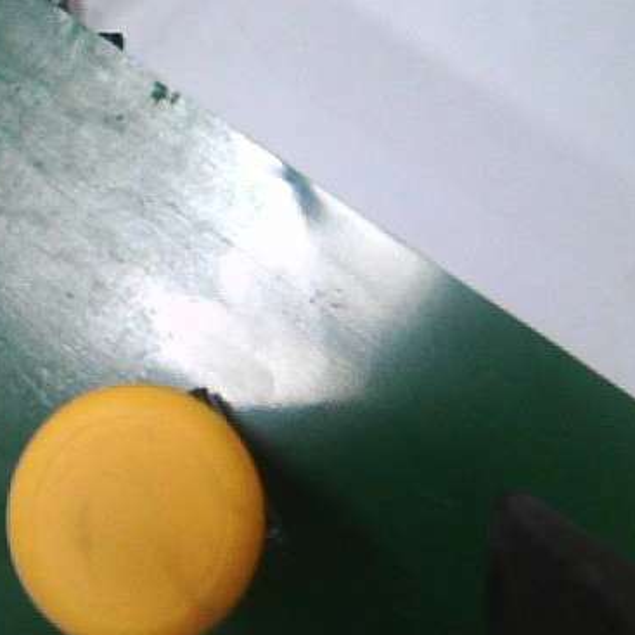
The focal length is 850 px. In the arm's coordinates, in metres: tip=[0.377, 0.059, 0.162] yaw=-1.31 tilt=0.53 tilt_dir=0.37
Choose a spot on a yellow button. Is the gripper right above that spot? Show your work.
Yellow button: pixel (135, 509)
Going straight down, the gripper lands at: (218, 567)
Gap right in the picture ≈ -0.011 m
Gap up in the picture ≈ 0.008 m
Picture right, in the arm's axes = (cos(yaw), sin(yaw)) = (cos(-1.31), sin(-1.31)) = (0.258, -0.966)
Picture up, in the arm's axes = (-sin(yaw), cos(yaw)) = (0.966, 0.258)
Move = gap right · picture right + gap up · picture up = -0.011 · (0.258, -0.966) + 0.008 · (0.966, 0.258) = (0.005, 0.013) m
New position = tip + move = (0.377, 0.059) + (0.005, 0.013) = (0.382, 0.072) m
Length of the move = √(0.005² + 0.013²) = 0.014 m
Lined up (within 0.02 m)? 0.014 < 0.02, so yes
